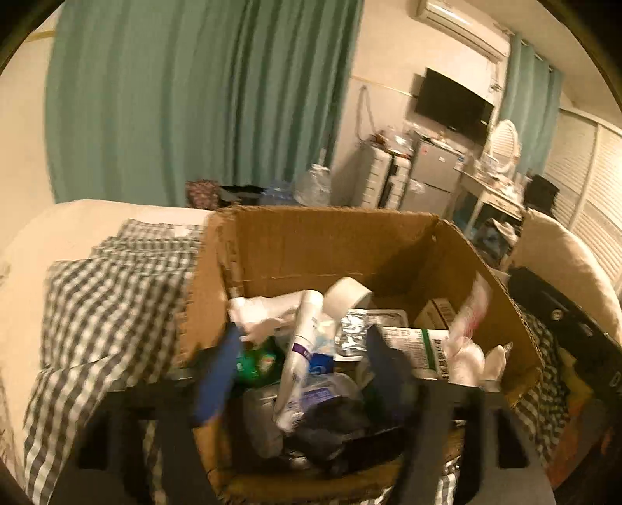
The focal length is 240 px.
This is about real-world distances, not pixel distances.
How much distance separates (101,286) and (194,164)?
1.287 meters

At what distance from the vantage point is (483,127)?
4.497 ft

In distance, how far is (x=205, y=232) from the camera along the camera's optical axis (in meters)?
0.173

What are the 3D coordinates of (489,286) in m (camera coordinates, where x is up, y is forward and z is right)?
(-0.023, 0.192, 0.192)

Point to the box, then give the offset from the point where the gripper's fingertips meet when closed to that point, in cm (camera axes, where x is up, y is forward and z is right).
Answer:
(334, 249), offset (5.1, 13.2, 3.4)

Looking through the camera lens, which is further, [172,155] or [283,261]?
[172,155]

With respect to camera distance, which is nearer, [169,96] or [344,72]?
[169,96]

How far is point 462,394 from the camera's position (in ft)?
0.201

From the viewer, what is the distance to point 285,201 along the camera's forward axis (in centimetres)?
156.0

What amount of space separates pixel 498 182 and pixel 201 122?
7.419 feet

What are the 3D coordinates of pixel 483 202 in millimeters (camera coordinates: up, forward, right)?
(468, 1405, 1372)

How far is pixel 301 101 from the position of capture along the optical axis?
1.348 metres

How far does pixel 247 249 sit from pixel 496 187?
212.3 cm

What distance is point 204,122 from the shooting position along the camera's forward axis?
1138mm

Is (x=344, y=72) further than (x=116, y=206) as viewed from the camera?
Yes

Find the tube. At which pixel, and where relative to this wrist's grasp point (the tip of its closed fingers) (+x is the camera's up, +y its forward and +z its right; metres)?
[299, 346], offset (-0.023, 0.030, -0.002)

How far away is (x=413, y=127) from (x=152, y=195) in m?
1.868

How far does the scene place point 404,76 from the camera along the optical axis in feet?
4.186

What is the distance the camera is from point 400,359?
0.081m
